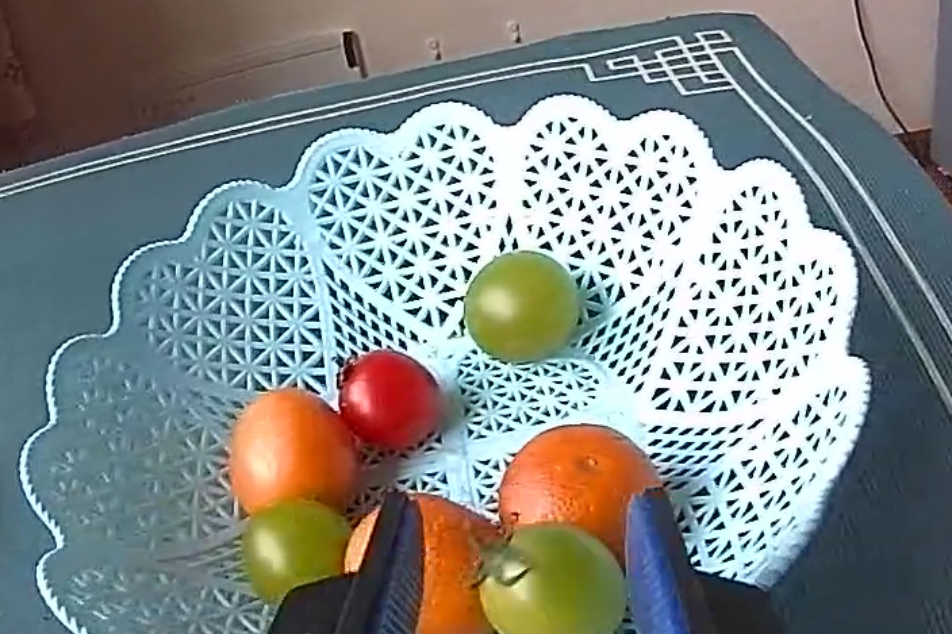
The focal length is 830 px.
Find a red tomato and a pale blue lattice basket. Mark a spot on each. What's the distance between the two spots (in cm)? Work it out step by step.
Red tomato: at (386, 395), depth ~ 22.6 cm
Pale blue lattice basket: at (709, 346), depth ~ 23.1 cm
Offset in the image plane ~ 9.1 cm
Depth offset = 23.1 - 22.6 = 0.5 cm
Straight-line distance = sqrt(offset in the image plane**2 + depth offset**2) = sqrt(9.1**2 + 0.5**2) = 9.1 cm
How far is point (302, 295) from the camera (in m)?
0.28
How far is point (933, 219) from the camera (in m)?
0.29
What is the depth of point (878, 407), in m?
0.23
